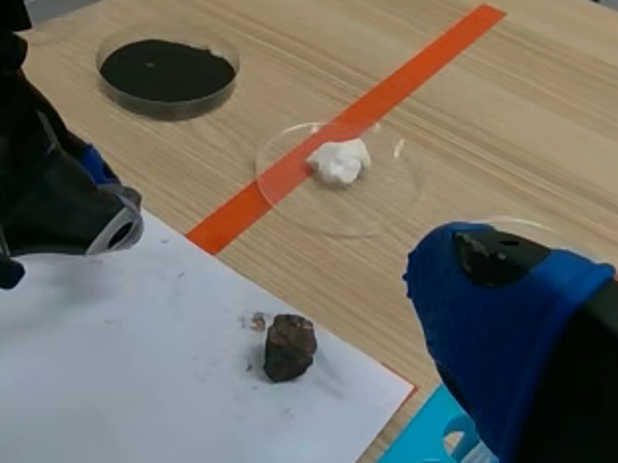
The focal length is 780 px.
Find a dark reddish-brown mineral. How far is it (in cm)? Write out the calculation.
Pixel: (290, 337)
Opposite edges: (290, 315), (290, 378)
Size in pixels = 378 - 315 = 63 px
Real size ≈ 2.7 cm
Depth = focal length * real size / size in pixels = 780 * 2.7 / 63 = 33.4 cm
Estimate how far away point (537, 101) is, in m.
0.487
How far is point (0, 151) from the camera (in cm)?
28.7
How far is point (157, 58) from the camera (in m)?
0.500
